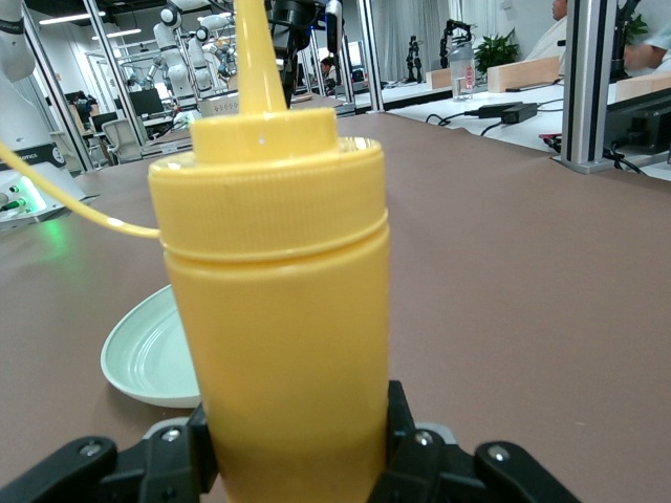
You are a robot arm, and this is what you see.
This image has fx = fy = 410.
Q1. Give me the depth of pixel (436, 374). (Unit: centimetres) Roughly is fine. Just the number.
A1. 25

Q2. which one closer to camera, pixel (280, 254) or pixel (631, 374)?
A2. pixel (280, 254)

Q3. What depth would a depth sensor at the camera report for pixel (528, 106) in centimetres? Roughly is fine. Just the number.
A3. 99

